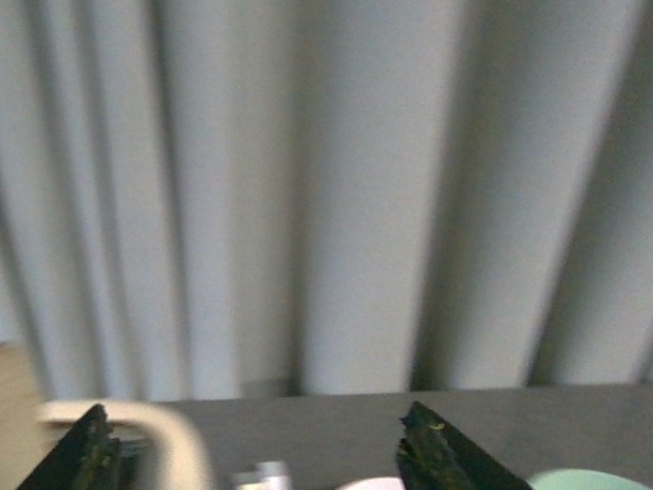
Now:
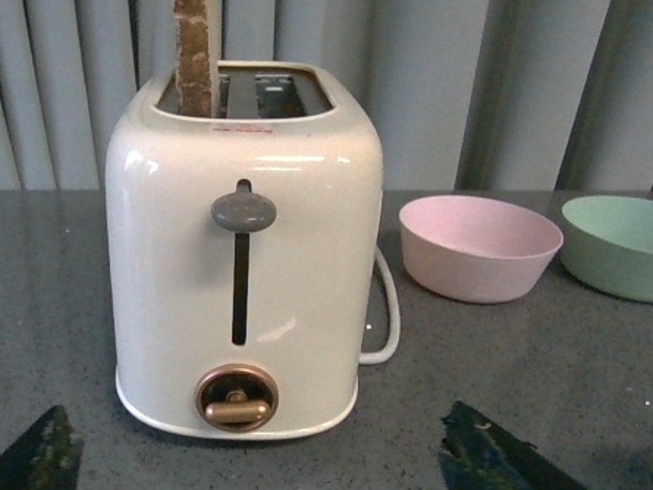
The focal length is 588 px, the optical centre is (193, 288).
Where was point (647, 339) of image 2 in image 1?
out of view
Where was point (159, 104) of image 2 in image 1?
out of view
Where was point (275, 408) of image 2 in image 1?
out of view
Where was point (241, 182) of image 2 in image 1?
out of view
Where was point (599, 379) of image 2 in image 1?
out of view
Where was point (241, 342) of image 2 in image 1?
out of view
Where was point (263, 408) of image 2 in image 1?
out of view
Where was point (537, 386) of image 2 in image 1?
out of view
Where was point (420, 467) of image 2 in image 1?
out of view
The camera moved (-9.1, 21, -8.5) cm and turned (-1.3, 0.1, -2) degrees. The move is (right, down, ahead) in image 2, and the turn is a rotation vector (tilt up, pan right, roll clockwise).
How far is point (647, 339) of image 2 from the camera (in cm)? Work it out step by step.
Same point in image 1: out of view, so can't triangulate
Estimated depth: about 38.9 cm
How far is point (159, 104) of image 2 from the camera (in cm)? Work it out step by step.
Same point in image 1: out of view, so can't triangulate
Estimated depth: about 28.0 cm
